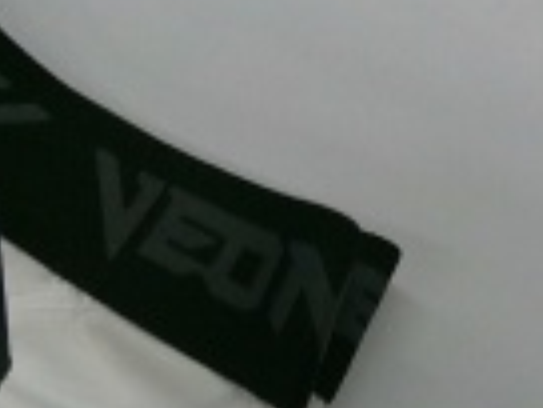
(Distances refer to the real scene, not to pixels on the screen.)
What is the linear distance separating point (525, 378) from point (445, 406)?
0.061ft

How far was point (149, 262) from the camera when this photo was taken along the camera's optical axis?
17.1 centimetres

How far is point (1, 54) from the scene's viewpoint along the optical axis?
0.190 meters

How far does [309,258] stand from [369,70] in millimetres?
82

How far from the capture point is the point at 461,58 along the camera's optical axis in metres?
0.227

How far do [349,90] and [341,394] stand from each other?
0.261ft

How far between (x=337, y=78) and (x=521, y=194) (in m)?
0.054

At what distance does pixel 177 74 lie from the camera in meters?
0.219

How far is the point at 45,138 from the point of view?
7.30 inches

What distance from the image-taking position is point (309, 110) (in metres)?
0.215

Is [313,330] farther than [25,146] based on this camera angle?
No

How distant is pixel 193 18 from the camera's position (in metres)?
0.229

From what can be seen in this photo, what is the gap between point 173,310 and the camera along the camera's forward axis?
167 mm

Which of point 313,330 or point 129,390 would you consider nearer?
point 313,330

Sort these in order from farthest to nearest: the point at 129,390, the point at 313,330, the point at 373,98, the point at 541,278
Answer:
the point at 373,98
the point at 541,278
the point at 129,390
the point at 313,330

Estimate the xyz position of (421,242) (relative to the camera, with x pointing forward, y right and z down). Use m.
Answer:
(0.196, 0.034, 0.008)

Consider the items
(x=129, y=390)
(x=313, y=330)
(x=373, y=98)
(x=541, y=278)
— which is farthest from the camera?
(x=373, y=98)

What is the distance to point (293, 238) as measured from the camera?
0.161 m

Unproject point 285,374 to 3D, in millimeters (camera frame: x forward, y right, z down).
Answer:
(152, 2, 29)

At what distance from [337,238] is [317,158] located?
0.175 ft

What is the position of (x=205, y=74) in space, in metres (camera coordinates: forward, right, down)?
(0.219, -0.017, -0.033)

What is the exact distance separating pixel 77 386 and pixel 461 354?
79mm
